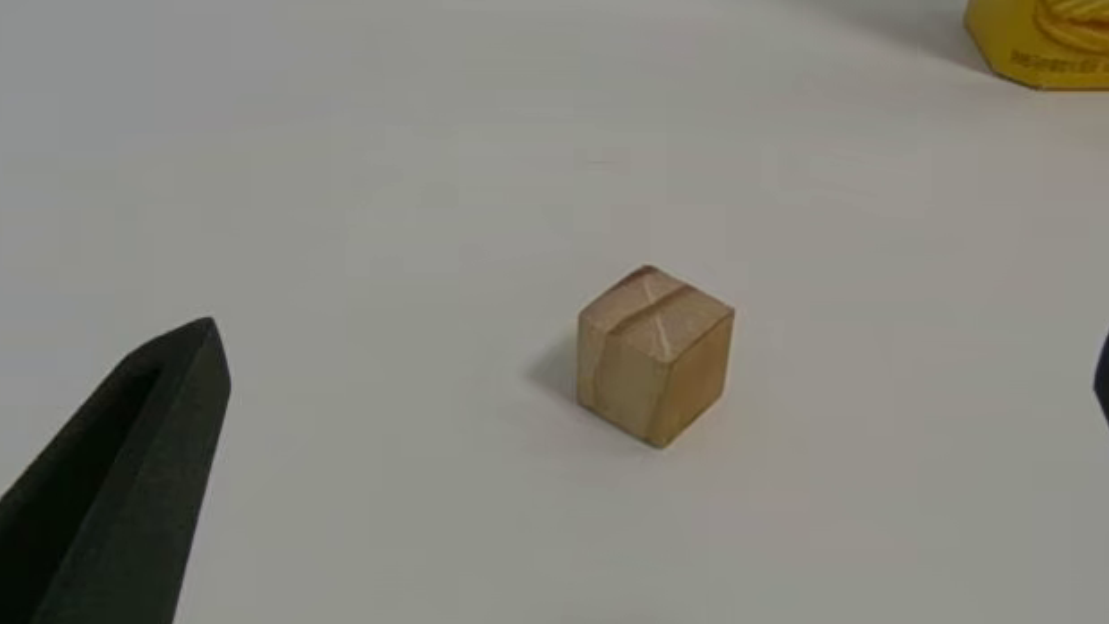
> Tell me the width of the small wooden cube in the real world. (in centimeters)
I'd estimate 3.8 centimetres.
